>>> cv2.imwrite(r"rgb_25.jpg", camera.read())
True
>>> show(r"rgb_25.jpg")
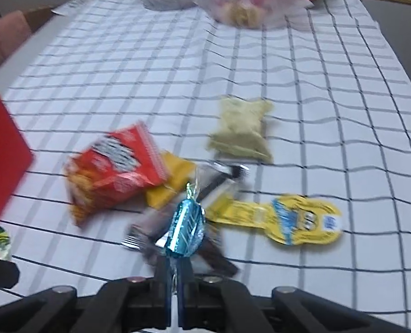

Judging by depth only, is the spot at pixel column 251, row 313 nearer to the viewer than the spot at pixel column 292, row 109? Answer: Yes
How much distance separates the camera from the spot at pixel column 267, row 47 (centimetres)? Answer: 53.2 centimeters
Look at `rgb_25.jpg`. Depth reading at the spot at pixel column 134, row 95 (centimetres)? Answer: 47.2 centimeters
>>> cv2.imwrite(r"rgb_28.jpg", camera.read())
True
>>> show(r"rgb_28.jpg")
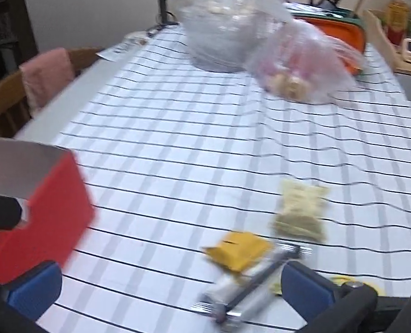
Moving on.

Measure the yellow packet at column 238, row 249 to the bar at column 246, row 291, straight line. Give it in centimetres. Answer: 5.1 centimeters
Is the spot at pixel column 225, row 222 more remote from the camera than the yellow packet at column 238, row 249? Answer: Yes
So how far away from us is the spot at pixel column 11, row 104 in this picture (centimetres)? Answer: 82.0 centimeters
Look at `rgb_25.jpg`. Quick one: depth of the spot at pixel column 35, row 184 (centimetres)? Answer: 36.9 centimeters
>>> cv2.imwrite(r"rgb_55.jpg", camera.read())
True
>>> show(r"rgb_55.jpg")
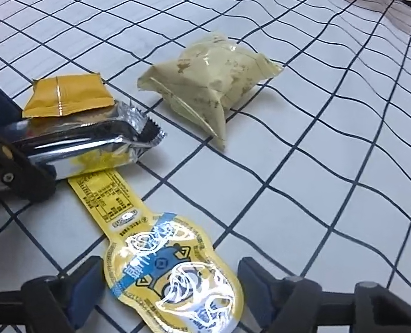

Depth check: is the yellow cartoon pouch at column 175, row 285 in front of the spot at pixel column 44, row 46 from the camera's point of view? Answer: Yes
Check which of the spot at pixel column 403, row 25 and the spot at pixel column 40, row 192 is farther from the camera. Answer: The spot at pixel column 403, row 25
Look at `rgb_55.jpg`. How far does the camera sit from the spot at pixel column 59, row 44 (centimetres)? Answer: 27.3 centimeters
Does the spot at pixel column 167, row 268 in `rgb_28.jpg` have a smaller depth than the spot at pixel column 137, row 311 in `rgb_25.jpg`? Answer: No
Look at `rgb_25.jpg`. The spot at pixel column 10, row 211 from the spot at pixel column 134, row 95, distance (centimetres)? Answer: 23.6 centimeters
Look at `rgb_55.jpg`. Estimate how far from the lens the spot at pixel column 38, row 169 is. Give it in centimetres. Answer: 15.5 centimeters
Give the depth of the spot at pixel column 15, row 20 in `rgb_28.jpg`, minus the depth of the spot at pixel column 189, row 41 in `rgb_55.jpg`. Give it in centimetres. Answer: 207.2 centimeters
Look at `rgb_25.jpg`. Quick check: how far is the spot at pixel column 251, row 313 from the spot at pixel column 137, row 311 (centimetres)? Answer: 3.2 centimeters
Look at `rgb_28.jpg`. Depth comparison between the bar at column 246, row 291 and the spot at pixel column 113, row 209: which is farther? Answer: The spot at pixel column 113, row 209
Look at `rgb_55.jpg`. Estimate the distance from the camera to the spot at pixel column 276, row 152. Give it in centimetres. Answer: 21.4 centimeters
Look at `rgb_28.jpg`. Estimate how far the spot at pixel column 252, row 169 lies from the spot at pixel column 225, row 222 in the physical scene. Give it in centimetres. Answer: 10.9 centimeters
